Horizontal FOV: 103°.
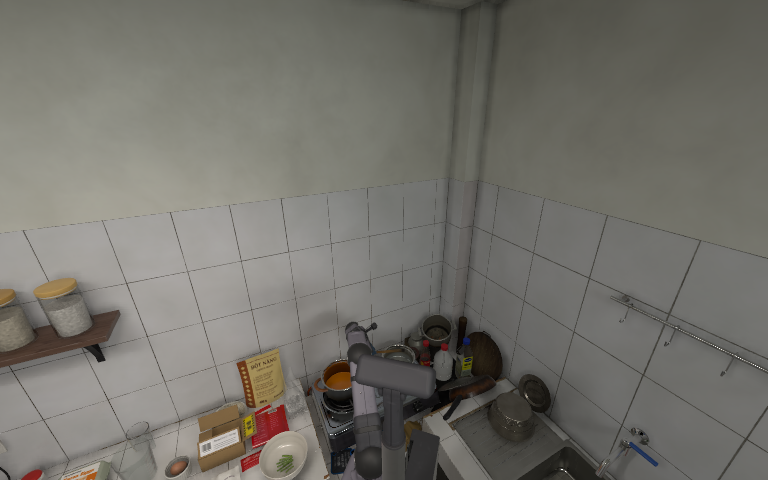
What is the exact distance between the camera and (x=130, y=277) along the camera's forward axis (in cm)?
116.5

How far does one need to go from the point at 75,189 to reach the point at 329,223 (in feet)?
2.88

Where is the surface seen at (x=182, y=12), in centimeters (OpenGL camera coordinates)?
(-63.7, 71.9, -97.5)

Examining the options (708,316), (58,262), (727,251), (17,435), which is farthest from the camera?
(17,435)

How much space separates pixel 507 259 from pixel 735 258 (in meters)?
0.78

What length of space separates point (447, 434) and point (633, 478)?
2.260ft

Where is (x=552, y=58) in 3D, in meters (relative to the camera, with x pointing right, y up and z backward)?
(0.622, 0.670, -1.141)

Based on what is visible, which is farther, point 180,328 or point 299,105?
point 180,328

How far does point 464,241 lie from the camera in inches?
67.37

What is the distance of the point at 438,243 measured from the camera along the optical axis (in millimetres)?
1798

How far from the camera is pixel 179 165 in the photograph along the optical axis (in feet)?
3.65

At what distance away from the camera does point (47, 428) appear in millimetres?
1218

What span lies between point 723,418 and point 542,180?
0.91 meters

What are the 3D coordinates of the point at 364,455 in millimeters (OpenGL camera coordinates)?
(-59, -647, -927)

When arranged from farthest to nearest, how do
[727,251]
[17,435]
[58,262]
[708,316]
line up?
1. [17,435]
2. [58,262]
3. [708,316]
4. [727,251]

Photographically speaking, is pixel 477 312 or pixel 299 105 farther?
pixel 477 312

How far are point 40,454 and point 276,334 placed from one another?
97.7cm

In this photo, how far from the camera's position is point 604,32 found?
38.52 inches

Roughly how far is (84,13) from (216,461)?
160.7cm

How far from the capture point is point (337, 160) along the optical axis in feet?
4.47

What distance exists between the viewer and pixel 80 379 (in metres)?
1.21

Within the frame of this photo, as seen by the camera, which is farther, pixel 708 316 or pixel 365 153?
pixel 365 153

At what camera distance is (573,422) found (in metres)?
1.35
